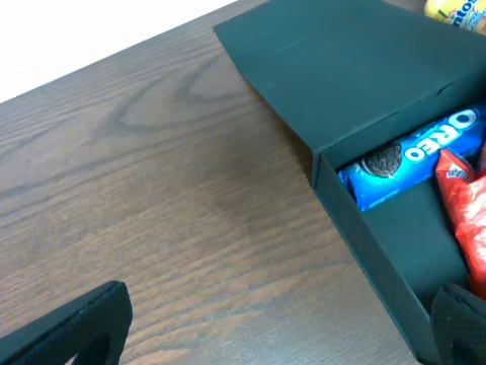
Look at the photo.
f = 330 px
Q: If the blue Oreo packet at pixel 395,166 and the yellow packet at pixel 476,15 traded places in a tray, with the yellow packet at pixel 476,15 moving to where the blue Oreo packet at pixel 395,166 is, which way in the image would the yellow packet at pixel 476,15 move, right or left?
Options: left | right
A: left
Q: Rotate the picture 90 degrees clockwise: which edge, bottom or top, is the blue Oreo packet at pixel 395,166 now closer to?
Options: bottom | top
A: bottom
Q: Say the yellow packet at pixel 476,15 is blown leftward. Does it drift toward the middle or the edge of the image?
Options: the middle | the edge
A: the middle
